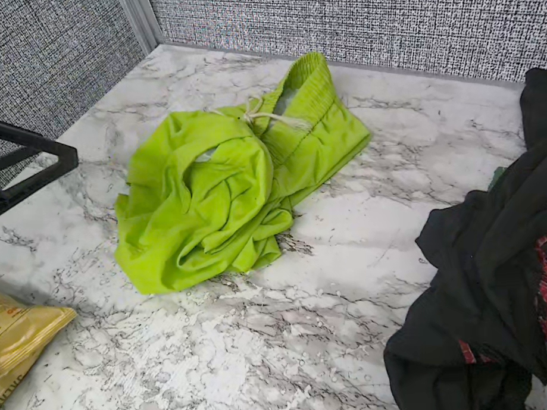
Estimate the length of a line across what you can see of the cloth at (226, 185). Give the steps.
Real span: about 33.0 cm
Edge pixels: (118, 233), (364, 125)
Span in pixels = sqrt((364 - 118)^2 + (233 - 125)^2) = 269 px
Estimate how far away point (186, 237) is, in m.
0.424
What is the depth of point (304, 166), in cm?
48.5
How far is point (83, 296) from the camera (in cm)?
49.1
